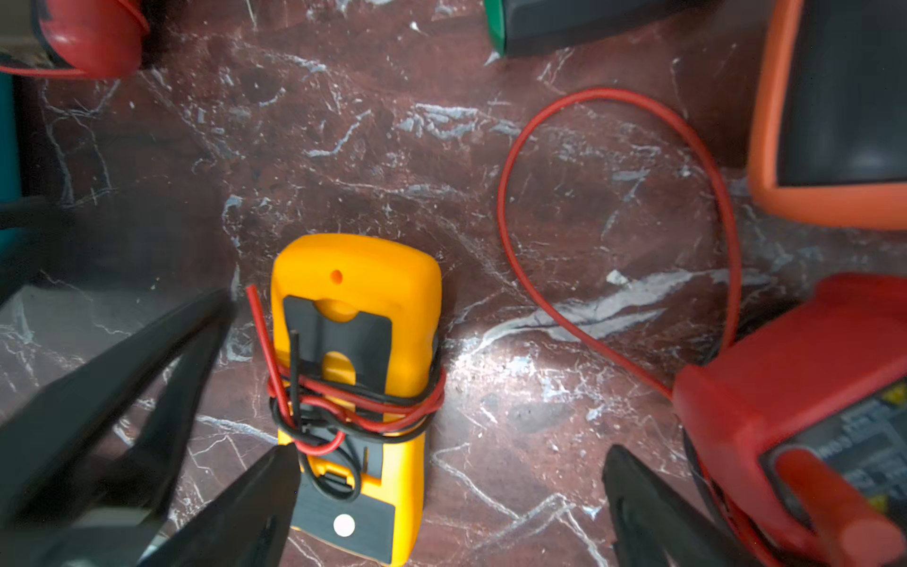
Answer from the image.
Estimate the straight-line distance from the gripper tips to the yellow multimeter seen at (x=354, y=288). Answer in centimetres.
about 6 cm
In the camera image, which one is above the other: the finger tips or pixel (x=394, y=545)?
the finger tips
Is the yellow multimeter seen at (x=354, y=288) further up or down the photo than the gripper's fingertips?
up
